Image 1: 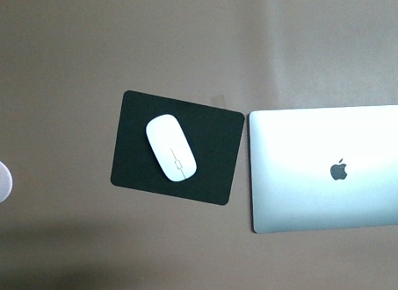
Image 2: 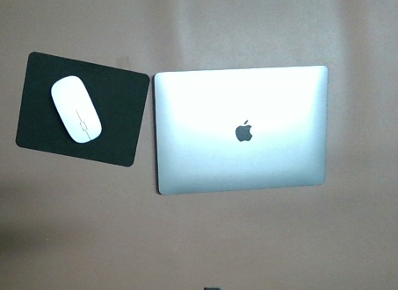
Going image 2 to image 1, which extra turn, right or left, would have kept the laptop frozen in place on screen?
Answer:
right
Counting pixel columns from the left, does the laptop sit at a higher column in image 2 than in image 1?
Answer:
no
